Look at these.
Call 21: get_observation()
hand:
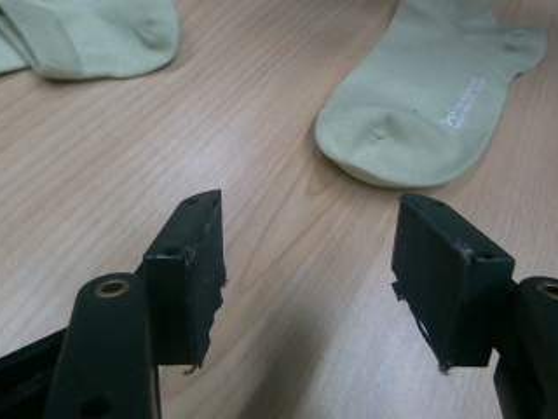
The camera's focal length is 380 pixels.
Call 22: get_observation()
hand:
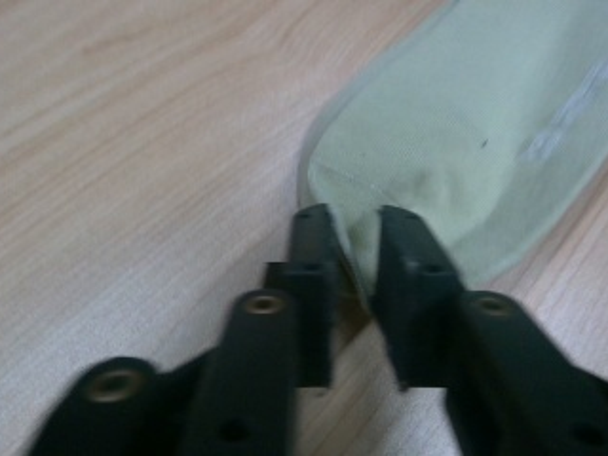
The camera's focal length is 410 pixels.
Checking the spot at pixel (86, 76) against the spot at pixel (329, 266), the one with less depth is the spot at pixel (329, 266).
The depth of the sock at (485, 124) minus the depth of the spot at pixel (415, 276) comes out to 5.1 cm.
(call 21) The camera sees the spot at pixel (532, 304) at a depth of 6.3 cm.
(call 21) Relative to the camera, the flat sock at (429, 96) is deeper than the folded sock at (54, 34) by 2.7 cm.
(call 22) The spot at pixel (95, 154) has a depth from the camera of 13.6 cm.
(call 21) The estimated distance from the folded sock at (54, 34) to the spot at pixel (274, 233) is 13.8 cm.
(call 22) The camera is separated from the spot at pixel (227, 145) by 13.8 cm.
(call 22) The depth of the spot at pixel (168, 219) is 12.8 cm.
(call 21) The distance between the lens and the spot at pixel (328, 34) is 22.2 cm.
